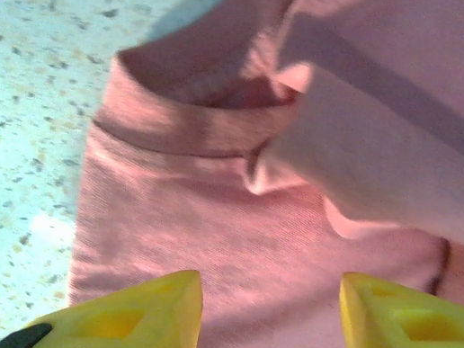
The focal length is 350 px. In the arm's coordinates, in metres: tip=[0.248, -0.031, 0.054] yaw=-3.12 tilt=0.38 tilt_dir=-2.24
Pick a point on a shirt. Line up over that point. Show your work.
Shirt: pixel (184, 235)
Where the gripper would land: (242, 231)
Gap right in the picture ~ -0.022 m
Gap up in the picture ~ -0.001 m
Picture right, in the arm's axes = (cos(yaw), sin(yaw)) = (cos(-3.12), sin(-3.12)) = (-1.000, -0.022)
Picture up, in the arm's axes = (-sin(yaw), cos(yaw)) = (0.022, -1.000)
Move = gap right * picture right + gap up * picture up = -0.022 * (-1.000, -0.022) + (-0.001) * (0.022, -1.000) = (0.022, 0.001) m
Goal = tip + move = (0.248, -0.031) + (0.022, 0.001) = (0.270, -0.030) m
Distance to move = sqrt(0.022**2 + 0.001**2) = 0.022 m
Already lined up (within 0.02 m)? 0.022 >= 0.02, so no
